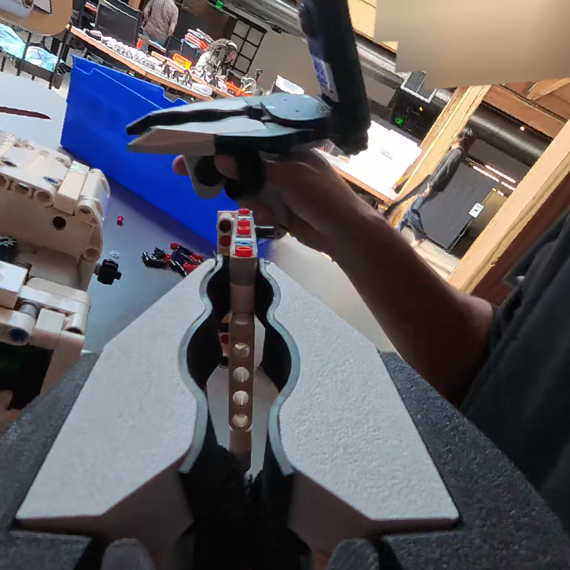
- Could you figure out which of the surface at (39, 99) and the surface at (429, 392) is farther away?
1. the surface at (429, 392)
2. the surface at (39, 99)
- 2.
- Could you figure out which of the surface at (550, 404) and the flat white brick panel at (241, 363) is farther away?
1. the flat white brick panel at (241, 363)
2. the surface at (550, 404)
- 2.
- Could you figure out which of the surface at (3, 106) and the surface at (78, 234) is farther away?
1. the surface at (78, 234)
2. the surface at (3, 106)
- 2.
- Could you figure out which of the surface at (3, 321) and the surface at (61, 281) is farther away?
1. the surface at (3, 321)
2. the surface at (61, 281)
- 2.
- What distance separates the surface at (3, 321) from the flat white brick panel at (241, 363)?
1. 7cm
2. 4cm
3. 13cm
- 1.
